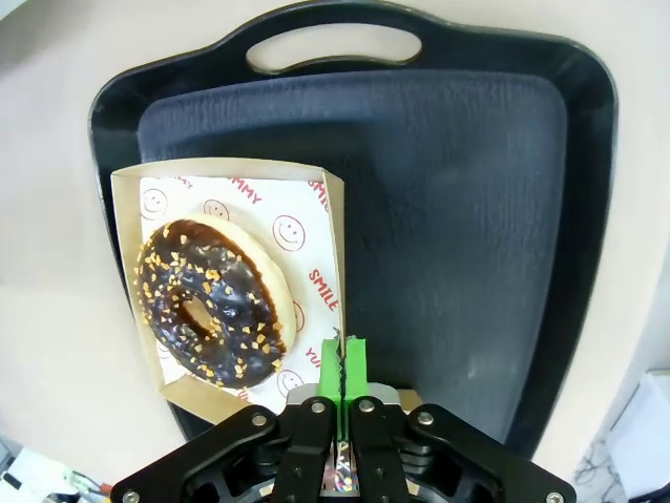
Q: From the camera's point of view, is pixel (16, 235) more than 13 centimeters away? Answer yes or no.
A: Yes
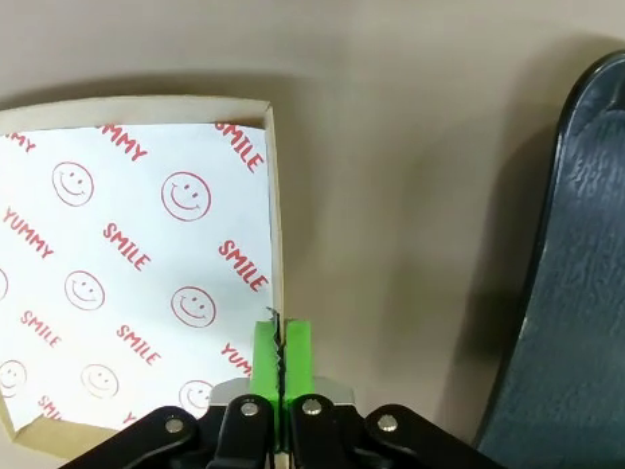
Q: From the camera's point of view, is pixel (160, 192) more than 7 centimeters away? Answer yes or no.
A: Yes
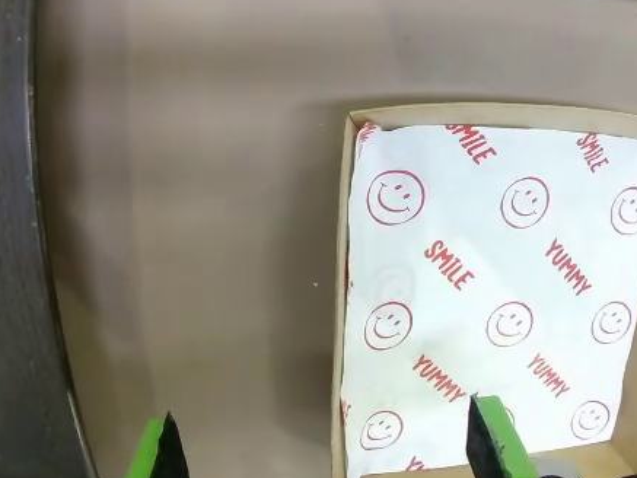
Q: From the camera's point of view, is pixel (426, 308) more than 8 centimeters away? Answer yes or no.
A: Yes
